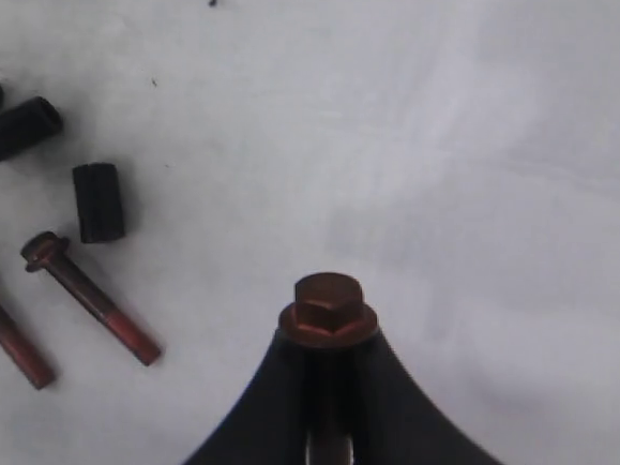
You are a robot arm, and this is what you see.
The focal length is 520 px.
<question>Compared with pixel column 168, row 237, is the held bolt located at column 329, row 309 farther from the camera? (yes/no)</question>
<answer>no</answer>
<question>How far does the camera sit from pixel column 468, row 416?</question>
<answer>approx. 24.3 centimetres</answer>
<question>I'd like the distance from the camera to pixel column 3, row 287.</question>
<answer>approx. 25.1 centimetres</answer>
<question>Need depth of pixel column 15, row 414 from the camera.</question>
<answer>approx. 24.9 centimetres</answer>
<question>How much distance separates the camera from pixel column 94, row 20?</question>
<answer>approx. 25.3 centimetres</answer>
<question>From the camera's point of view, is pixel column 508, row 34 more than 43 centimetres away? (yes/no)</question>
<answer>no</answer>
